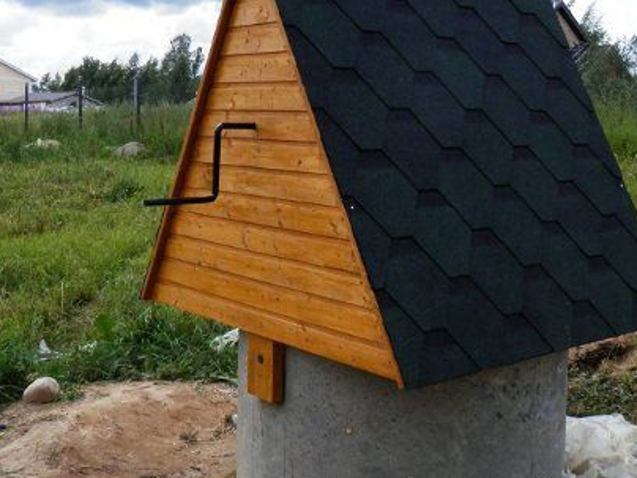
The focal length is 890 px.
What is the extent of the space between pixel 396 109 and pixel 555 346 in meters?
1.04

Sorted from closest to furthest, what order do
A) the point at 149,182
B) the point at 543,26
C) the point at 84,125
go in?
1. the point at 543,26
2. the point at 149,182
3. the point at 84,125

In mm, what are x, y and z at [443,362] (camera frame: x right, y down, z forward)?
(403, 394, 2906)

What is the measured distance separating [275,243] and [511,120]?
1068 mm

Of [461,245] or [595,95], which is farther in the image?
[595,95]

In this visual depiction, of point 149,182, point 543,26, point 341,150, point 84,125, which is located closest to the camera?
point 341,150

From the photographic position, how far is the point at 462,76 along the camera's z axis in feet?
11.3

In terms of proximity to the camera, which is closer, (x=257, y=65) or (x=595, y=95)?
(x=257, y=65)

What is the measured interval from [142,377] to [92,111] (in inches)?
592

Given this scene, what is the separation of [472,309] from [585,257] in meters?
0.74

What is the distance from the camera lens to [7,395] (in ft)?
17.8

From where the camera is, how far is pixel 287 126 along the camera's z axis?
313cm

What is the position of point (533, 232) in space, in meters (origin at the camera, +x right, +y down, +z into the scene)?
(0.81, -0.03, 3.38)

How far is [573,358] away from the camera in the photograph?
5.61 m

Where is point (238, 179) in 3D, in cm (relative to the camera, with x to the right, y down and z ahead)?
(-31, -23, 344)

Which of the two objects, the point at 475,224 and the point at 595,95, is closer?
the point at 475,224

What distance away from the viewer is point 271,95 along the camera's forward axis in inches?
126

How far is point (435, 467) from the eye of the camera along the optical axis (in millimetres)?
3414

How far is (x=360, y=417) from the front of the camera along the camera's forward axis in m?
3.37

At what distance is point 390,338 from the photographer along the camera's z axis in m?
2.80

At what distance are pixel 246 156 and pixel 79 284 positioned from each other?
434cm

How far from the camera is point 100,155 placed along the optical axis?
649 inches

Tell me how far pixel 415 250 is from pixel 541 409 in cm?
111
